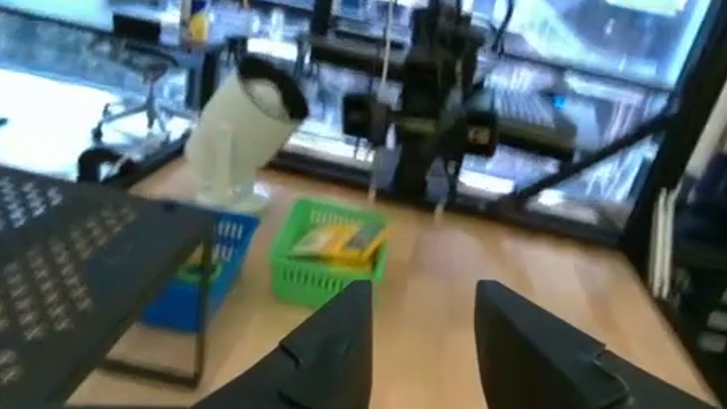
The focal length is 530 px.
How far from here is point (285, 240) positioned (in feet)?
1.85

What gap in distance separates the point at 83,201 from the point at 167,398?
0.543 feet

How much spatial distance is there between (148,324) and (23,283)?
227 millimetres

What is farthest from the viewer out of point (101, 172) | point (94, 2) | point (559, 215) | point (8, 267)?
point (94, 2)

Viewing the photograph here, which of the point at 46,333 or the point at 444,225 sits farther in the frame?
the point at 444,225

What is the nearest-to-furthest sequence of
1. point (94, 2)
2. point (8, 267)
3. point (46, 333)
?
point (46, 333), point (8, 267), point (94, 2)

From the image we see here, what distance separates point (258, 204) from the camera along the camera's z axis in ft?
2.33

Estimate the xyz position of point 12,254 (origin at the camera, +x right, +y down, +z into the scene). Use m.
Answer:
(-0.180, 0.026, 0.270)

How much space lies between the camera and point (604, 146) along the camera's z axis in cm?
77.1

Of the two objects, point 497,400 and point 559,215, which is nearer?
point 497,400

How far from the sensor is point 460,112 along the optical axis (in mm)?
583

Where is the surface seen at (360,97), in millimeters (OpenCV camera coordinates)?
(-3, -126, 623)

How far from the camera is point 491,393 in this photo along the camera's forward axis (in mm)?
93

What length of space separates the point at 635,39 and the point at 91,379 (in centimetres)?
298.5

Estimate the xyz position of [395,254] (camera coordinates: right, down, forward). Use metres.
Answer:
(0.042, 0.065, 0.674)

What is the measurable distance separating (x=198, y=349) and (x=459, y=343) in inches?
10.22

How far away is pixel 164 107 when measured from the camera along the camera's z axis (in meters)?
3.09

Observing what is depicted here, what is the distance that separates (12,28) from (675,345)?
4.17 meters

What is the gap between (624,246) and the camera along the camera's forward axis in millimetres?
809

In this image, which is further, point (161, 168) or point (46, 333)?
point (161, 168)

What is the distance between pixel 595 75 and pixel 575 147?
191.6cm

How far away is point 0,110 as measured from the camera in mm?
3100

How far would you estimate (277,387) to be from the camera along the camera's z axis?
6.2 cm
